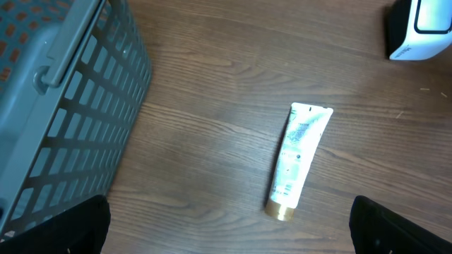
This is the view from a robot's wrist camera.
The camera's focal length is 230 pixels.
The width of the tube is 5.5cm.
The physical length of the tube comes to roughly 21.6cm.
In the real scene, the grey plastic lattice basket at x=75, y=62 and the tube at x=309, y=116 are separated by 36.6cm, point to point.
